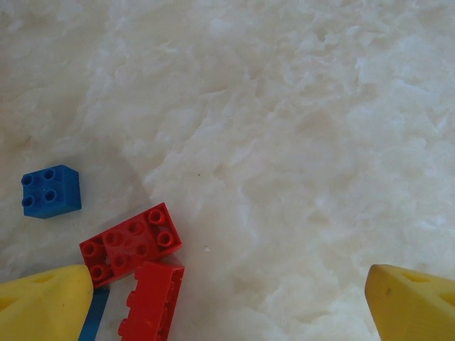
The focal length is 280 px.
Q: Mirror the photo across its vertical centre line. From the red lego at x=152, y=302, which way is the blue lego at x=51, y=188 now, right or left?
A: right
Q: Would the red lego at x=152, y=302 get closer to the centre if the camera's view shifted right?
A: no
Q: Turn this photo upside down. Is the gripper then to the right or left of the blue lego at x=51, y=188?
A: left
